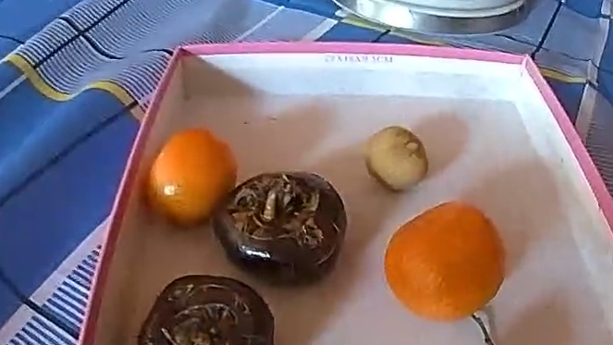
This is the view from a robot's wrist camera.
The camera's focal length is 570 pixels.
the orange at column 447, row 259 breadth: 40 millimeters.
the orange at column 447, row 259 distance from lens: 179 millimeters.
